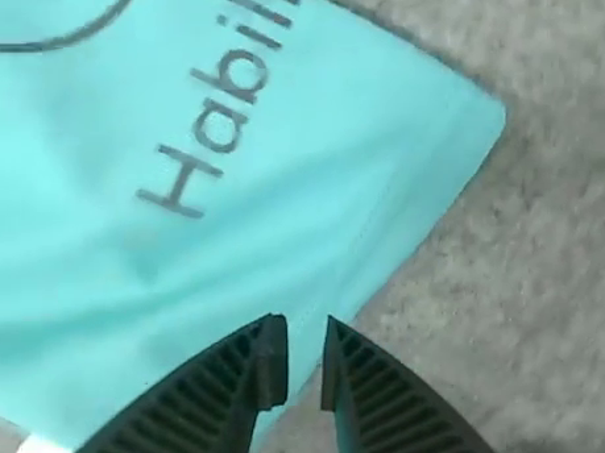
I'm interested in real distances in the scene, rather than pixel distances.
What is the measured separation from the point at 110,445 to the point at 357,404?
41mm

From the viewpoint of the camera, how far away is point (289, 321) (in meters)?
0.192

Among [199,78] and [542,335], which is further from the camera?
[542,335]

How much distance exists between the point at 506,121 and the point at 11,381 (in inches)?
6.93

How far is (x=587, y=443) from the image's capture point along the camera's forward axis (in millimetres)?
210

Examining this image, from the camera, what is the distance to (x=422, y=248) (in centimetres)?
18.5

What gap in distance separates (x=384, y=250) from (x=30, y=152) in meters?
0.107

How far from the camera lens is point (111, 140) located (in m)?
0.173

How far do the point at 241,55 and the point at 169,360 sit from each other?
0.100 metres

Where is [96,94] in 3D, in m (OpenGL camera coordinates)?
(-0.057, 0.037, -0.169)

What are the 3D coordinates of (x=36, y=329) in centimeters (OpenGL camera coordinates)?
(-8.4, -3.3, -19.1)

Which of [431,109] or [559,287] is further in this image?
[559,287]

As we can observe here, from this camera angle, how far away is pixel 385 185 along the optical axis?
0.178 meters

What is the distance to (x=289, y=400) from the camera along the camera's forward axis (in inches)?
8.01

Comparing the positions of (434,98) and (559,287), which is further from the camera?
(559,287)

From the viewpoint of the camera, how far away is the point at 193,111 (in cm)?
17.0

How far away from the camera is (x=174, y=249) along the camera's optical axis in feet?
0.602

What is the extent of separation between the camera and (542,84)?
0.556ft

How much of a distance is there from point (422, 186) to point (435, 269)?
0.093ft

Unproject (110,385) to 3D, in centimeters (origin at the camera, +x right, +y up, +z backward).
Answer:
(-6.3, -5.2, -19.9)

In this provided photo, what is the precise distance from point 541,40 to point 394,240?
0.071 metres
